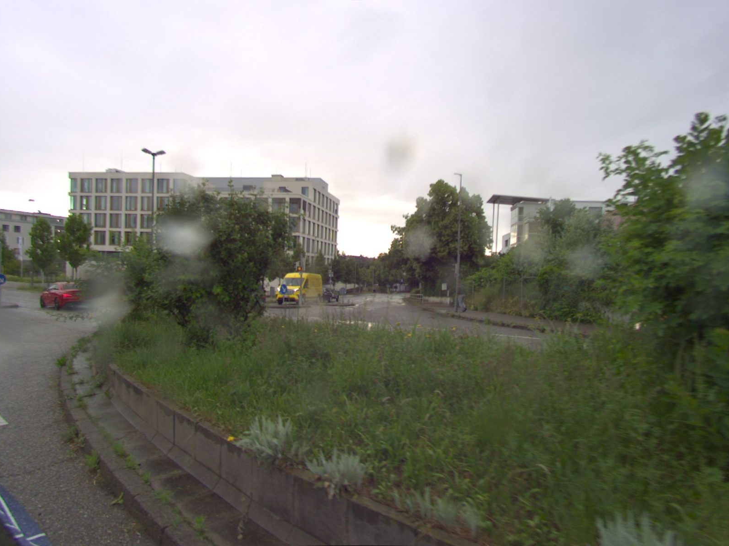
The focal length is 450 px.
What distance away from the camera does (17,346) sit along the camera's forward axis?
10449 millimetres

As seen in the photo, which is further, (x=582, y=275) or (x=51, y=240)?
(x=51, y=240)

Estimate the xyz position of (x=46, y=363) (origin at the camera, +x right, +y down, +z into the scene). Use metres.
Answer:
(-5.74, 1.59, 8.14)

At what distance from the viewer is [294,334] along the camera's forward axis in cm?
654

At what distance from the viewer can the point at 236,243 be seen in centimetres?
584

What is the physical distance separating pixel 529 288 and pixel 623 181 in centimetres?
1901

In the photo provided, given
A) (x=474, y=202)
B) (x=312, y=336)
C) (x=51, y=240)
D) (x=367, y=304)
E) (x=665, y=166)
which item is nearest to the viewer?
(x=665, y=166)

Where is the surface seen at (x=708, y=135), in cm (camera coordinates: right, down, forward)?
(227, -88, 303)

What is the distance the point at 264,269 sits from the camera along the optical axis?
572 centimetres

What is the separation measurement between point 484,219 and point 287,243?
1619 inches

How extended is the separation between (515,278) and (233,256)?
65.0 ft

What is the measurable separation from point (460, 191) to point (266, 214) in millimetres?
39021

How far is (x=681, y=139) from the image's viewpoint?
332cm

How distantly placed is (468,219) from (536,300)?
20555 millimetres

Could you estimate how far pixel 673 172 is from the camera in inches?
121

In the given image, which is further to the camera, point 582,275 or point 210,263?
point 582,275

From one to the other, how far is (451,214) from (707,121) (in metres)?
39.0

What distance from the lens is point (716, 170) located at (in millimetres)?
2733

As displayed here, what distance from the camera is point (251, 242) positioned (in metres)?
6.02

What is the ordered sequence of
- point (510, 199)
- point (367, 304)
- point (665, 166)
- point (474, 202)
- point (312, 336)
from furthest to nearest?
point (510, 199) → point (474, 202) → point (312, 336) → point (367, 304) → point (665, 166)

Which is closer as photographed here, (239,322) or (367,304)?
(367,304)

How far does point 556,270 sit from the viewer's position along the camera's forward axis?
17.5m

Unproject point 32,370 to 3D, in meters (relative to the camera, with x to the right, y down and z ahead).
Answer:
(-5.55, 1.59, 7.54)
